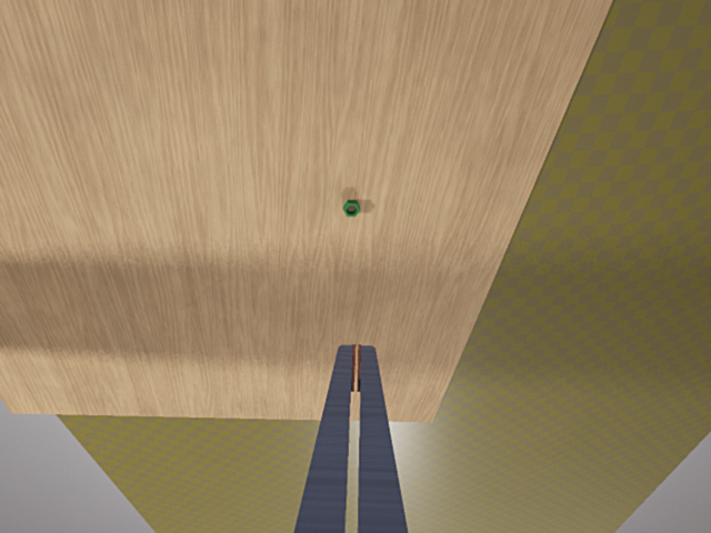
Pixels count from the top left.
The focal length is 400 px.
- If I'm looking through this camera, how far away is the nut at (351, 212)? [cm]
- 25.5 centimeters
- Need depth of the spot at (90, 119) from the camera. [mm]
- 214 millimeters
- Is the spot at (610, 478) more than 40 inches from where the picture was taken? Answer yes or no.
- no
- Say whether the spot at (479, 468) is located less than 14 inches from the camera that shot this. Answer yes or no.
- no
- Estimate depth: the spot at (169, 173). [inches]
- 9.3 inches
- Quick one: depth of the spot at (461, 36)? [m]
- 0.200 meters
